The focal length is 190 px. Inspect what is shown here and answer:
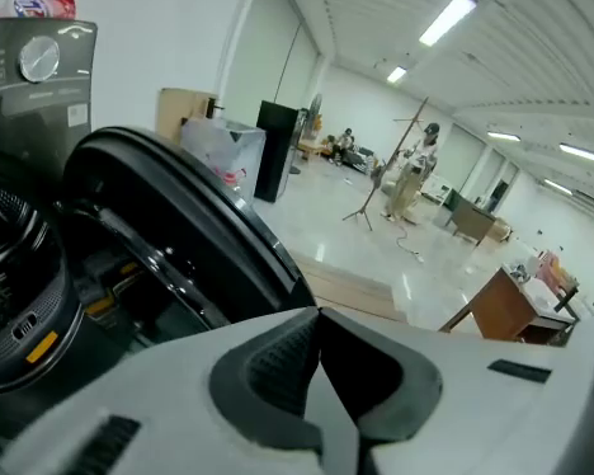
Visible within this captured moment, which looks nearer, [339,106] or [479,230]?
[479,230]

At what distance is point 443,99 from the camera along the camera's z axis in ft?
10.948

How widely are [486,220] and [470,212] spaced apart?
0.506 metres

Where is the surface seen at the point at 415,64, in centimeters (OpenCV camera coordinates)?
(230.4, -340.5, 243.5)

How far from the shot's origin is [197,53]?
0.960 m

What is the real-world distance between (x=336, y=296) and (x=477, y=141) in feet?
21.605

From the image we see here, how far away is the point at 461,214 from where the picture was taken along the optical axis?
10.257 ft

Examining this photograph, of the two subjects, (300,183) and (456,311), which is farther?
(300,183)

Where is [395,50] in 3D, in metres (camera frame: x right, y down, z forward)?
(1.824, -3.565, 2.339)

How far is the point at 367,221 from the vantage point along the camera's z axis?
243.2 cm

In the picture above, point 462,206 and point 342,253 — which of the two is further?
point 462,206

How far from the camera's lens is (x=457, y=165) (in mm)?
4370

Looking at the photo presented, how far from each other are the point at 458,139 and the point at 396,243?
480.7 cm

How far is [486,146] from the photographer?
3.724 m

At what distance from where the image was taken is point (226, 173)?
1.100 m

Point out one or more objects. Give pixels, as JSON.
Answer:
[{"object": "open door", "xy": [185, 227]}]

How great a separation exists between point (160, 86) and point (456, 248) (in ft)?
14.117

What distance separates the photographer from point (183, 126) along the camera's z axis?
4.004 feet
